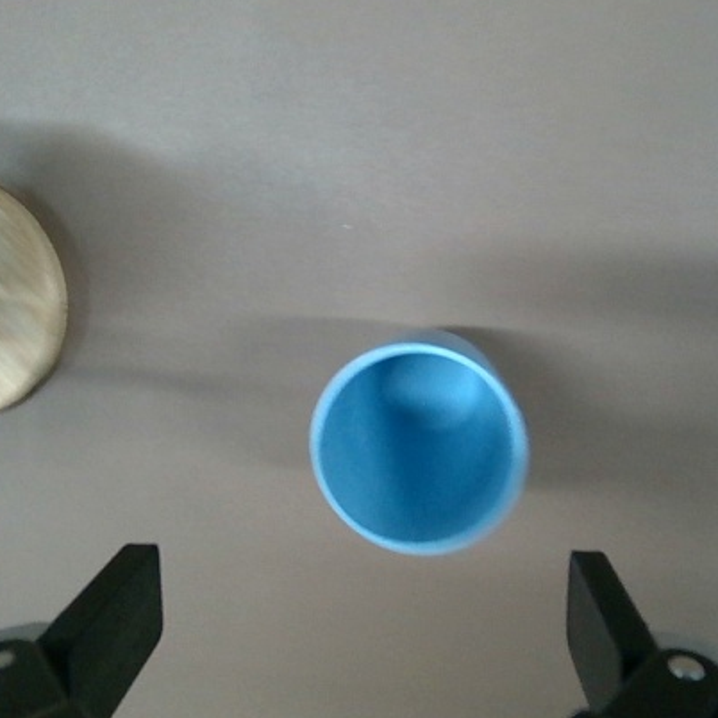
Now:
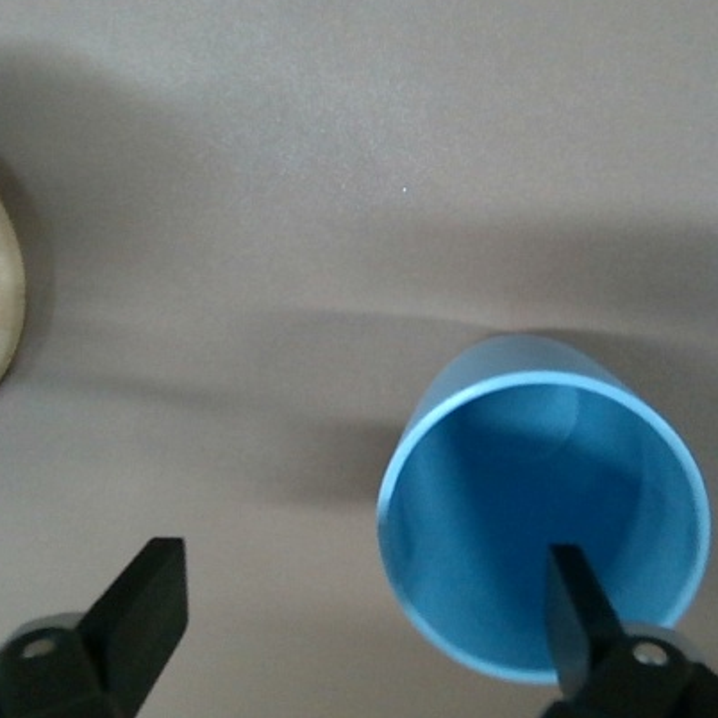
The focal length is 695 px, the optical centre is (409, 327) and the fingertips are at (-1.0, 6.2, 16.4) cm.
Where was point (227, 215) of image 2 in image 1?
[217, 247]
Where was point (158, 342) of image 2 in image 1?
[167, 343]
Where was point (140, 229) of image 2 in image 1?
[152, 259]
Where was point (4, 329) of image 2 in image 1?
[52, 335]
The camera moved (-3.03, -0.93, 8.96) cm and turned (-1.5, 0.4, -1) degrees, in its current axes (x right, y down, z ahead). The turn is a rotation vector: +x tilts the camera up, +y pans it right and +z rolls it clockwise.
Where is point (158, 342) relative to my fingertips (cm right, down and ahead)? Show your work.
Same point in image 1: (167, 343)
Lens distortion: small
Corrected for the turn = (167, 343) rotated by (1.5, -0.4, 1) degrees = (162, 321)
Parallax in y = 321 - 342 = -21 px
Pixels from centre = 321 - 327 = -6 px
Depth = (focal length * move down - pixels from centre * move ahead) / parallax = (695 * (-0.93) - (-6) * 8.96) / (-21) = (-646.35 - (-53.76)) / (-21) = -592.59 / (-21) = 28.2 cm
Right of the camera = (x - centre x) * depth / focal length = (158 - 409) * 28.2 / 695 = -10.2 cm
Down from the camera = (y - centre y) * depth / focal length = (342 - 327) * 28.2 / 695 = 0.6 cm
From the fingertips = (right, down, depth) - fingertips = (-10.2, 0.6, 28.2) - (-1.0, 6.2, 16.4) = (-9.2, -5.6, 11.8) cm
Is that point where the fingertips would close? no
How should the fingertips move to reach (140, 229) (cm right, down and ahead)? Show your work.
Same point in image 1: (152, 259)
Lens distortion: small
Corrected for the turn = (152, 259) rotated by (1.5, -0.4, 1) degrees = (147, 236)
Parallax in x = 147 - 140 = 7 px, too small to triangulate
Depth by eye ≈ 26.5 cm
Right of the camera = (x - centre x) * depth / focal length = (140 - 409) * 26.5 / 695 = -10.3 cm
Down from the camera = (y - centre y) * depth / focal length = (229 - 327) * 26.5 / 695 = -3.7 cm
From the fingertips = (right, down, depth) - fingertips = (-10.3, -3.7, 26.5) - (-1.0, 6.2, 16.4) = (-9.3, -9.9, 10.1) cm
Is that point where the fingertips would close? no
